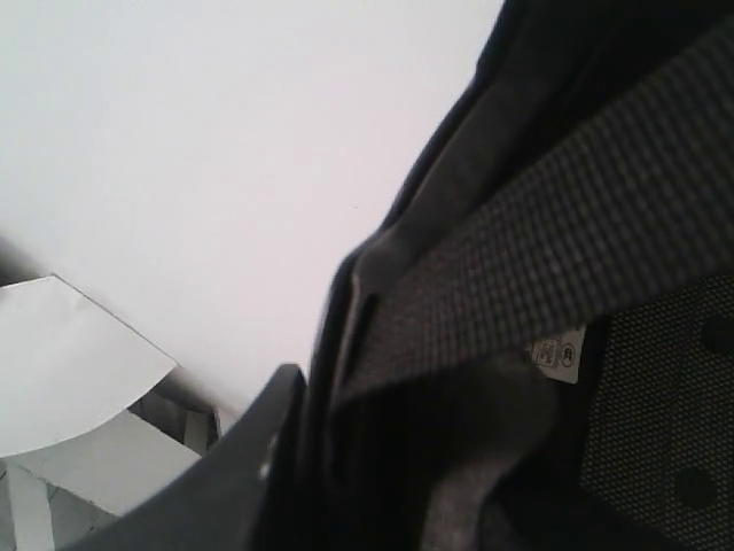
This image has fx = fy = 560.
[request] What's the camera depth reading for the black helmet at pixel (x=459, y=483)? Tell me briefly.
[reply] Looks like 7.7 cm.
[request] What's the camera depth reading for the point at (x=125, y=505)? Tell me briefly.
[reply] Looks like 204.9 cm.
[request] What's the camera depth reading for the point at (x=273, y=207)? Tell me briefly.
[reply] Looks like 84.5 cm.
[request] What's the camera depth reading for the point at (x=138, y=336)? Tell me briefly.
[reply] Looks like 193.9 cm.
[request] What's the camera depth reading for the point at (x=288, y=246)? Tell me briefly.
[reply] Looks like 91.9 cm.
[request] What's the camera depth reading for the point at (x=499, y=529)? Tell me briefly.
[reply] Looks like 6.2 cm.
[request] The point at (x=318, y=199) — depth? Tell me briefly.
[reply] I'd estimate 77.2 cm.
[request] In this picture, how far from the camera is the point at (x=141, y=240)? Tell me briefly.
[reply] 121.1 cm.
